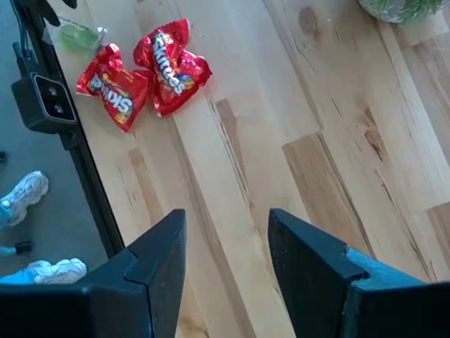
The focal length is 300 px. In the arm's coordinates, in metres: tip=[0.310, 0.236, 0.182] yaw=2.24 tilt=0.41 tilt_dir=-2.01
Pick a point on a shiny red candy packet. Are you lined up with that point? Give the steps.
Shiny red candy packet: at (181, 69)
Where the gripper would land: (251, 189)
Error right in the picture: about -0.065 m
Error up in the picture: about 0.114 m
Picture right, in the arm's axes = (cos(yaw), sin(yaw)) = (cos(2.24), sin(2.24)) = (-0.620, 0.784)
Picture up, in the arm's axes = (-sin(yaw), cos(yaw)) = (-0.784, -0.620)
Move = error right * picture right + error up * picture up = -0.065 * (-0.620, 0.784) + 0.114 * (-0.784, -0.620) = (-0.049, -0.122) m
New position = tip + move = (0.310, 0.236) + (-0.049, -0.122) = (0.261, 0.114) m
Length of the move = sqrt((-0.049)^2 + (-0.122)^2) = 0.131 m
Lined up (within 0.02 m)? 0.131 >= 0.02, so no
